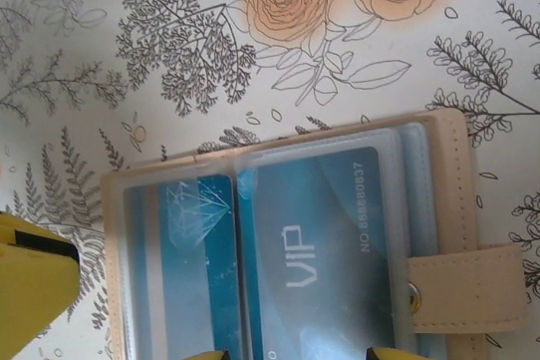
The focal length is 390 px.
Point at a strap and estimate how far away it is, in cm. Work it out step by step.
Location: (472, 291)
Edges: (419, 297), (524, 286)
Span in pixels = √((524 − 419)² + (297 − 286)²) = 106 px
Actual span ≈ 2.9 cm
Distance = focal length × actual span / span in pixels = 390 × 2.9 / 106 = 10.7 cm
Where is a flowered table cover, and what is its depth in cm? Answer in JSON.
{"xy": [103, 75], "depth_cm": 18.8}
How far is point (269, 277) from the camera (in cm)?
13.7
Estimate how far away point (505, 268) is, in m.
0.107
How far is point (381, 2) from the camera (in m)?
0.127
